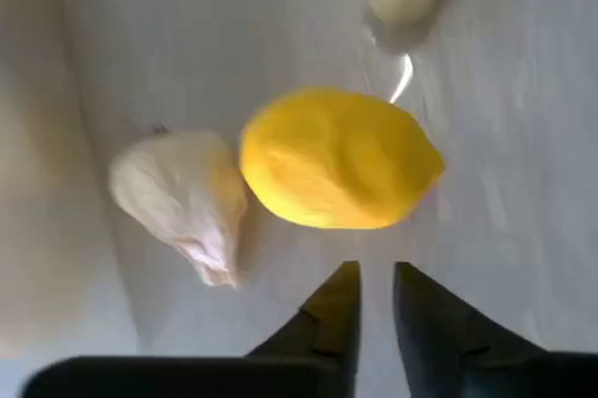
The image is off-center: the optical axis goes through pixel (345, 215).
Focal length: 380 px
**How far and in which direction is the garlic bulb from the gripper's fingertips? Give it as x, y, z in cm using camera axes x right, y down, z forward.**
-6.5, -2.3, 2.1

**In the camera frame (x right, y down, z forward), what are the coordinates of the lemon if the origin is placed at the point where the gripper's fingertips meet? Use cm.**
-1.1, -3.6, 0.5

